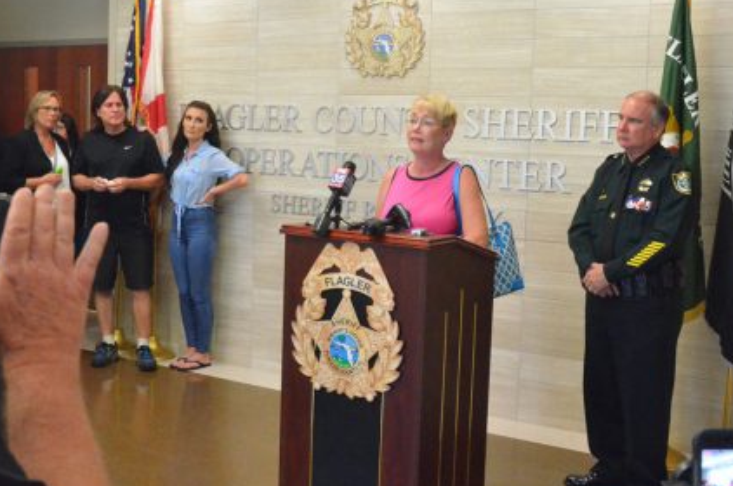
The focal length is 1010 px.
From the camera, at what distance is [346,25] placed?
5710 mm

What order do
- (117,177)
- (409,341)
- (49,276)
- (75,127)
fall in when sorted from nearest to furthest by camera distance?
(49,276), (409,341), (117,177), (75,127)

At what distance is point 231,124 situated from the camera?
620cm

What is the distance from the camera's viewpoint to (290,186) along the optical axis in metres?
5.98

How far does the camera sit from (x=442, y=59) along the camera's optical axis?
213 inches

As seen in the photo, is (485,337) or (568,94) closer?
(485,337)

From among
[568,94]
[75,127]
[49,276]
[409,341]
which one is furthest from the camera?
[75,127]

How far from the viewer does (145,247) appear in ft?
20.3

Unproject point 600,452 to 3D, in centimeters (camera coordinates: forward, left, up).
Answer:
(433, -98, -88)

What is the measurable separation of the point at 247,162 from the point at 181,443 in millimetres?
2029

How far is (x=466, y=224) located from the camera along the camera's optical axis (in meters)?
3.83

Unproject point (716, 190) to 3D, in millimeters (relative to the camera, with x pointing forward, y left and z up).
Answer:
(4781, -1624, 248)

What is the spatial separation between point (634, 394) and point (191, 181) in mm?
3006

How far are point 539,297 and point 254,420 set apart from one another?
1.57 m

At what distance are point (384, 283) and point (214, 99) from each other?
3.41 m

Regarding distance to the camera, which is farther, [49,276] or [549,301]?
[549,301]

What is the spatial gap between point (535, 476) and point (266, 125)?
2.69 metres

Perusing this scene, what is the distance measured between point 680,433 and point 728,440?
3.87 m

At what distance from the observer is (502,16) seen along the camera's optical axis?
17.1 feet

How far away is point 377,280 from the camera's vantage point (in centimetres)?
319

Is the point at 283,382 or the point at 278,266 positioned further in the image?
the point at 278,266

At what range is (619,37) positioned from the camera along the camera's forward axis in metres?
4.93

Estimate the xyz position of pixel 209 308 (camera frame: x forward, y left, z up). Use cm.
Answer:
(618, 96, -40)
